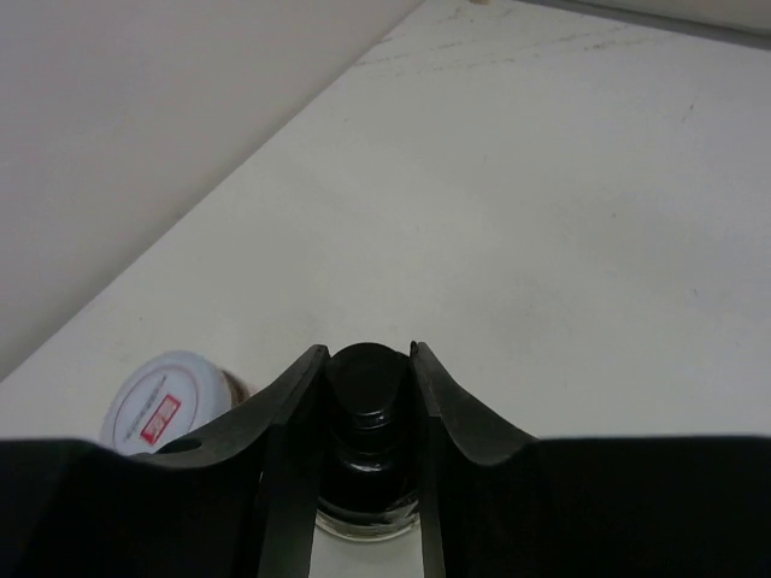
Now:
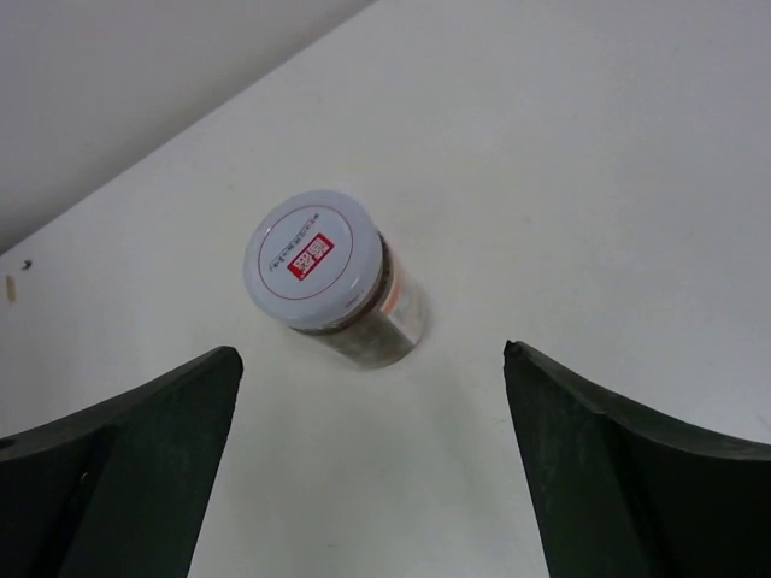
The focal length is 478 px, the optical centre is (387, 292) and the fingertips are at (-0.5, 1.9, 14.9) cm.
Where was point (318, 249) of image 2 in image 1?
[167, 410]
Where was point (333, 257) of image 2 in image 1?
[180, 415]
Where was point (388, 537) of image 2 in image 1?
out of view
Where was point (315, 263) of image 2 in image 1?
[164, 425]
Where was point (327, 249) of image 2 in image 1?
[174, 409]
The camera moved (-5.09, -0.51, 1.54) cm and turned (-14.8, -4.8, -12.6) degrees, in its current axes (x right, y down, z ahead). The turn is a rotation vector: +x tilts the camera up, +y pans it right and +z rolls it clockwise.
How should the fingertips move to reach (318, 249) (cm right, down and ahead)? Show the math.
In image 1: (167, 410)
Lens distortion: small
With the camera's turn undone = (167, 410) rotated by (14.8, 4.8, 12.6) degrees = (211, 240)
Shift in x = 211 - 318 = -107 px
Pixels from centre = 211 - 387 = -176 px
Depth = (focal length * move right - pixels from centre * move ahead) / shift = (478 * (-5.09) - (-176) * 1.54) / (-107) = (-2433.02 - (-271.04)) / (-107) = -2161.98 / (-107) = 20.2 cm
Right of the camera = (x - centre x) * depth / focal length = (318 - 387) * 20.2 / 478 = -2.9 cm
Down from the camera = (y - centre y) * depth / focal length = (249 - 292) * 20.2 / 478 = -1.8 cm
Offset = (right, down, depth) - fingertips = (-2.9, -1.8, 20.2) - (-0.5, 1.9, 14.9) = (-2.4, -3.7, 5.3) cm
Would the fingertips close on that exact spot? no
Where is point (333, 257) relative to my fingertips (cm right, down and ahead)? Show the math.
In image 1: (180, 415)
Lens distortion: small
With the camera's turn undone = (180, 415) rotated by (14.8, 4.8, 12.6) degrees = (222, 247)
Shift in x = 222 - 333 = -111 px
Pixels from centre = 222 - 387 = -165 px
Depth = (focal length * move right - pixels from centre * move ahead) / shift = (478 * (-5.09) - (-165) * 1.54) / (-111) = (-2433.02 - (-254.1)) / (-111) = -2178.92 / (-111) = 19.6 cm
Right of the camera = (x - centre x) * depth / focal length = (333 - 387) * 19.6 / 478 = -2.2 cm
Down from the camera = (y - centre y) * depth / focal length = (257 - 292) * 19.6 / 478 = -1.4 cm
Offset = (right, down, depth) - fingertips = (-2.2, -1.4, 19.6) - (-0.5, 1.9, 14.9) = (-1.7, -3.3, 4.7) cm
Would the fingertips close on that exact spot? no
